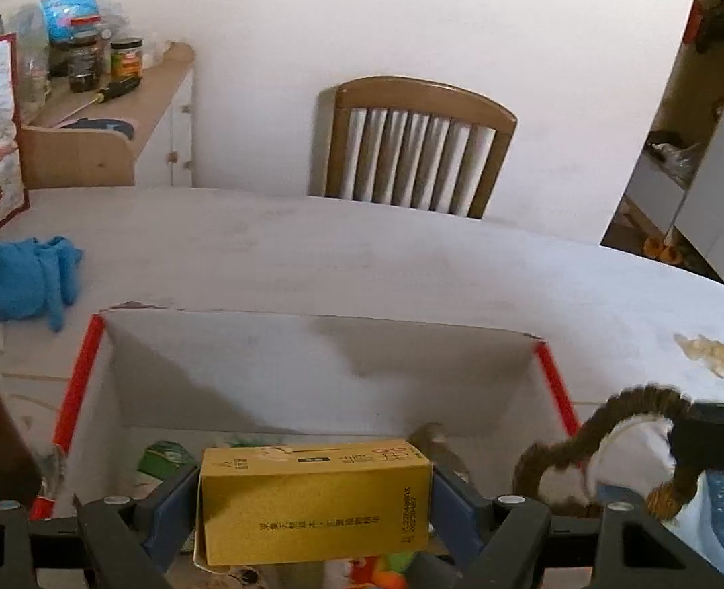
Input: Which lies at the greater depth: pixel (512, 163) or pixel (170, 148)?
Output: pixel (512, 163)
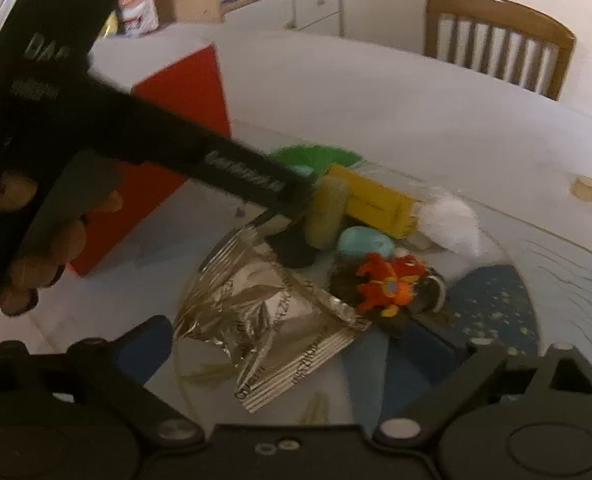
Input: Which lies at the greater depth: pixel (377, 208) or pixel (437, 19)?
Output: pixel (437, 19)
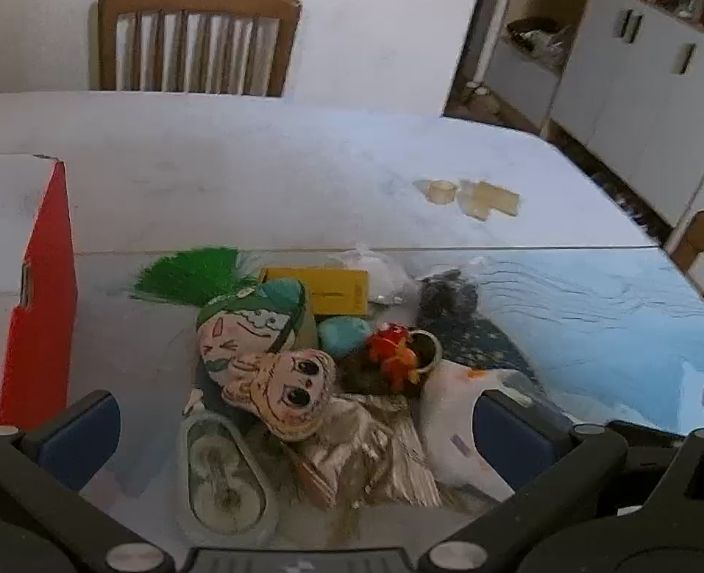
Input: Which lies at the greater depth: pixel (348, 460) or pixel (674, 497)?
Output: pixel (348, 460)
